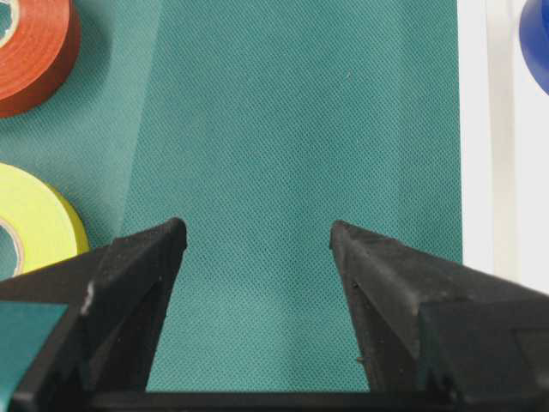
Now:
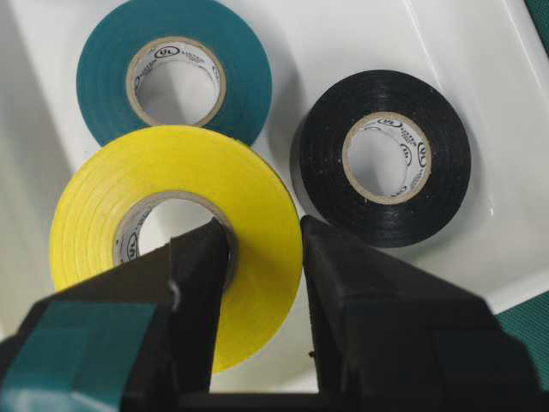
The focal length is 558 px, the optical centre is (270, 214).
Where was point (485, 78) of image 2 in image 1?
out of view
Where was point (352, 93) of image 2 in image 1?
out of view
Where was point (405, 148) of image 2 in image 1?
out of view
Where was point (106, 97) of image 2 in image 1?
out of view
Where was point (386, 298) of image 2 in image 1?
on the gripper
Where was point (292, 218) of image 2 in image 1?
moved
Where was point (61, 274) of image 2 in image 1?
out of view
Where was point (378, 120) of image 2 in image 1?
out of view
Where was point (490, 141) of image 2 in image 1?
out of view
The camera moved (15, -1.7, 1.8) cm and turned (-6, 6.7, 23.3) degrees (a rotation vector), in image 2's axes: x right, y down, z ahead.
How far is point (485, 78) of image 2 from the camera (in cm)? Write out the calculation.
Same point in image 1: out of view, so can't triangulate
Depth ~ 23.2 cm
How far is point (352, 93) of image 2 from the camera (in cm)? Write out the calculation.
Same point in image 1: out of view, so can't triangulate
Depth ~ 22.1 cm
